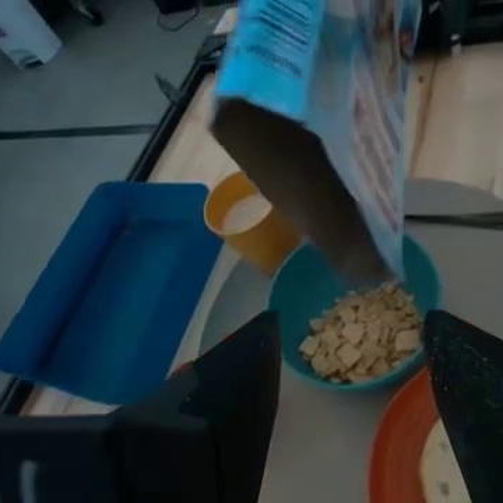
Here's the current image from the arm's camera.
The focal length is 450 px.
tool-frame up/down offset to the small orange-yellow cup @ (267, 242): 8.4 cm down
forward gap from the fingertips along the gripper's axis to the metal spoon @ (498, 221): 33.9 cm
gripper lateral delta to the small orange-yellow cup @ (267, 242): 6.2 cm to the left
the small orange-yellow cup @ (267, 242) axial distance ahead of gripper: 32.5 cm
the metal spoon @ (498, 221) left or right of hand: right
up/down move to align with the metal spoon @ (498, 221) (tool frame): 6.6 cm down
